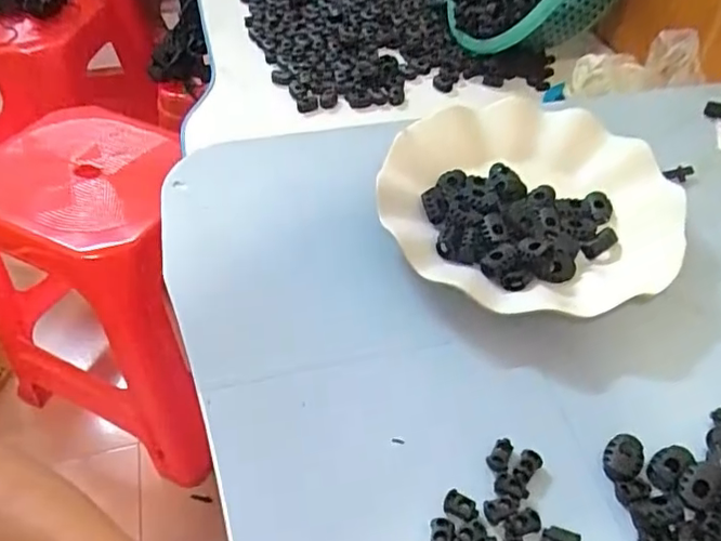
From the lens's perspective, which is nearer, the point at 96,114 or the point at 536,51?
the point at 536,51

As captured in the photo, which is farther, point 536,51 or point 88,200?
point 88,200

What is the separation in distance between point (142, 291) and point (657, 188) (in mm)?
647

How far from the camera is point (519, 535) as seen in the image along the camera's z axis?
0.877 ft

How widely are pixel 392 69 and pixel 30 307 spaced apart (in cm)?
80.0

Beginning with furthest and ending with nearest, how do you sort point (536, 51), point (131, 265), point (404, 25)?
point (131, 265), point (404, 25), point (536, 51)

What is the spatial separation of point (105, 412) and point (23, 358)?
173 millimetres

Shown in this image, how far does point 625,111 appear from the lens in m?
0.49

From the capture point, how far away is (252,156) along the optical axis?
440 millimetres

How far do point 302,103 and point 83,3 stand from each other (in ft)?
4.04

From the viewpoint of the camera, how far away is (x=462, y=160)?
41.2cm

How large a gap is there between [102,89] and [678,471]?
1.73 metres

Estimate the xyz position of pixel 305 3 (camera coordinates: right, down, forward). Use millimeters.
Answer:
(-64, -313, 718)

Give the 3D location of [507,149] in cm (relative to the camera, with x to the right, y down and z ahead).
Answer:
(10.0, -8.2, 41.7)

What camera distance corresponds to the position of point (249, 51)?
0.70m

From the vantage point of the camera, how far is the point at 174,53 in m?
0.98

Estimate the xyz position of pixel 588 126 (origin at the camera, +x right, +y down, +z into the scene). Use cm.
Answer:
(15.1, -9.6, 40.6)

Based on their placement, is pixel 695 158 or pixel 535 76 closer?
pixel 695 158

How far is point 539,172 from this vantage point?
0.42m

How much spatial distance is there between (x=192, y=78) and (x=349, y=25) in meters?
0.42

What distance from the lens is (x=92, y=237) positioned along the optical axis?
778mm

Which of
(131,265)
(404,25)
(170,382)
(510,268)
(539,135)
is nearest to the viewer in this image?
(510,268)

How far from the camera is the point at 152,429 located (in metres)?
0.97
